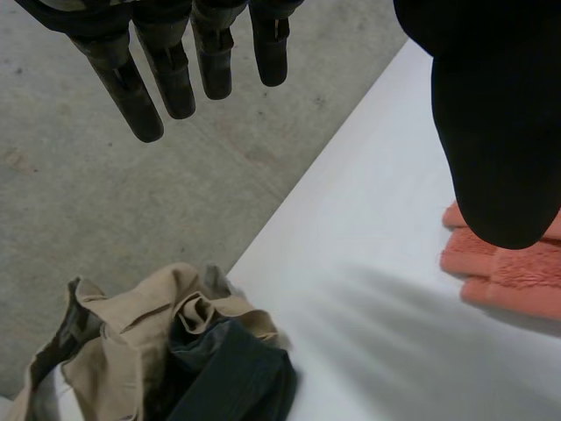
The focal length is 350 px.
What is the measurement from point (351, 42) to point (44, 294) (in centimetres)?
78.4

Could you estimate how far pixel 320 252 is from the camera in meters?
0.440

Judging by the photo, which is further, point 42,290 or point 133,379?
point 42,290

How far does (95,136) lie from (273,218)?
1.166 ft

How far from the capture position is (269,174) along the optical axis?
2.334 feet

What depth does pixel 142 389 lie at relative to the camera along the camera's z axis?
281 mm

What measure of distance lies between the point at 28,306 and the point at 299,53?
0.691 m

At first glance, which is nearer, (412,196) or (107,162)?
(412,196)

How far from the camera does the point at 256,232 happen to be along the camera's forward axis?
0.708 meters

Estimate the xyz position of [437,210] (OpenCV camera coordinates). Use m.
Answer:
(0.145, -0.002, 0.318)

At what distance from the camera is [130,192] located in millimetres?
620

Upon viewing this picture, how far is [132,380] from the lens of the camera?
32.8 centimetres

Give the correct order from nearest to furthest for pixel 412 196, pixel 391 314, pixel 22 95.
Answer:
pixel 391 314, pixel 412 196, pixel 22 95

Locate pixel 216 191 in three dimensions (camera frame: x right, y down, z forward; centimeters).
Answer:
(-12.6, -4.3, 67.5)

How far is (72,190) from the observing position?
58.8cm

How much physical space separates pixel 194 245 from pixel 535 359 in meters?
0.571

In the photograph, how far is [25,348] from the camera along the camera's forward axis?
1.896 ft
